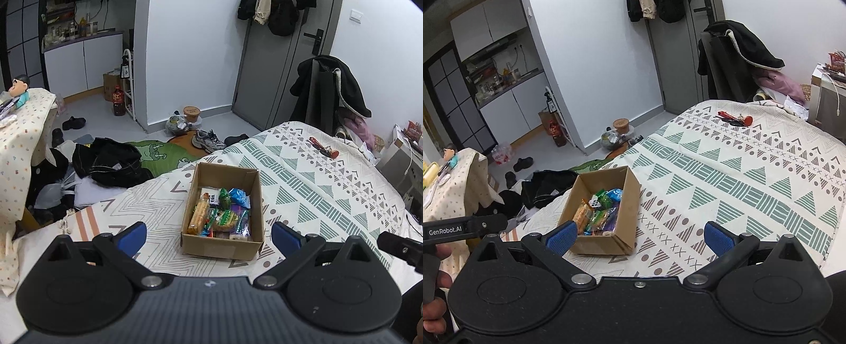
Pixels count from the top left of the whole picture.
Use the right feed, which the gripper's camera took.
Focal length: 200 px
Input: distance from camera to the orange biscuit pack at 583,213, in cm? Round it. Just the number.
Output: 45
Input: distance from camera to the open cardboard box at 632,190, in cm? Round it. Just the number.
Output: 46
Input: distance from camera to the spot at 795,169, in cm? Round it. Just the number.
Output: 43
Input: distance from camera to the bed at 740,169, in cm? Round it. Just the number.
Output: 49
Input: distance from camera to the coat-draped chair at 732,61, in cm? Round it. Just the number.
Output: 70
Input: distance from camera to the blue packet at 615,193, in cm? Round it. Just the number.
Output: 49
